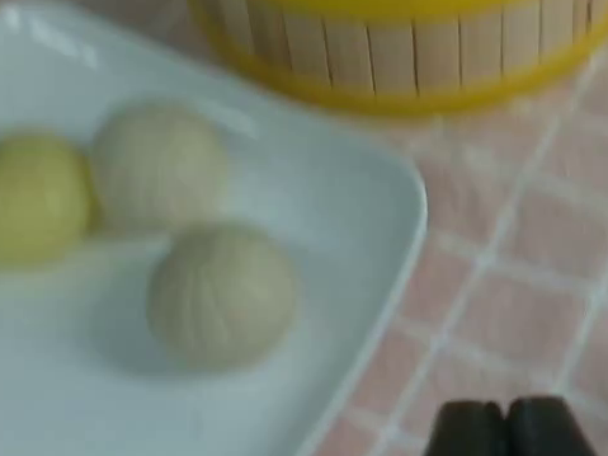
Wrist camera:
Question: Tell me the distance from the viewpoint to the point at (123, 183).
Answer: 0.45 meters.

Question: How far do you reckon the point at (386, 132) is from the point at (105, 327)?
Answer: 0.14 meters.

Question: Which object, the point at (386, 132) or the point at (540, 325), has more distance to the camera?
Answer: The point at (386, 132).

